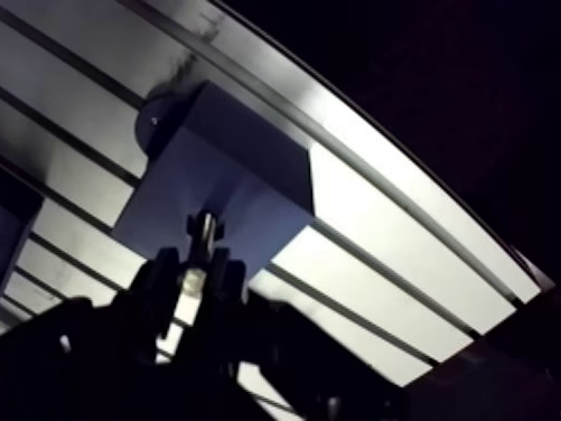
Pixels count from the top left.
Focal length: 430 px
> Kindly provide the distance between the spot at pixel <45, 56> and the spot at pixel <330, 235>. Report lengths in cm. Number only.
22.4
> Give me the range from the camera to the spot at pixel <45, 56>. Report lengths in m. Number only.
0.222
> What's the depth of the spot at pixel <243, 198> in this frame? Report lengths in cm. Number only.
19.5
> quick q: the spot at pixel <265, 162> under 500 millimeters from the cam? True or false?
true
